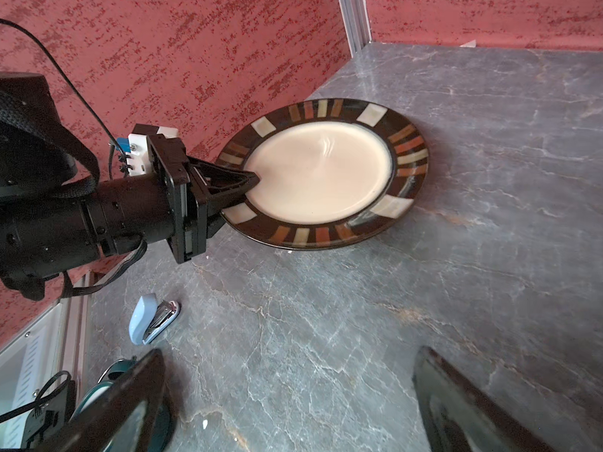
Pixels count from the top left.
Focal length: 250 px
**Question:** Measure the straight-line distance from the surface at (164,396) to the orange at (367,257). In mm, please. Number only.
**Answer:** can't see any orange

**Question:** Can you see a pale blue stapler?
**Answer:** yes

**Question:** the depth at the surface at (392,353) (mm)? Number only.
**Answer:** 216

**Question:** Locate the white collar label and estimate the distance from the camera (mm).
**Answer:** not in the image

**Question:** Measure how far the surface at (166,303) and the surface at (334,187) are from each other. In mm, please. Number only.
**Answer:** 258

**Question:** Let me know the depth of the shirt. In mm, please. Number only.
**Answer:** not in frame

